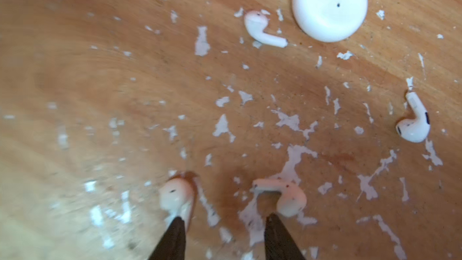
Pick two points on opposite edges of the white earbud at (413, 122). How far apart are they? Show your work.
Physical span ~ 2.6 cm
Endpoints: (408, 140), (421, 102)
Span in the image = sqrt((421 - 408)**2 + (140 - 102)**2) = 40 px
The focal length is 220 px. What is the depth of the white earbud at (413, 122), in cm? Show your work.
Distance = focal length * physical span / span in the image = 220 * 2.6 / 40 = 14.3 cm
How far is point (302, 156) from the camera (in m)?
0.145
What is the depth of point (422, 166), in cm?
15.4
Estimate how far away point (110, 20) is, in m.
0.144
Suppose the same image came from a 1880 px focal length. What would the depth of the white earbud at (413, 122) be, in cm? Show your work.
Distance = focal length * physical span / span in the image = 1880 * 2.6 / 40 = 122.2 cm
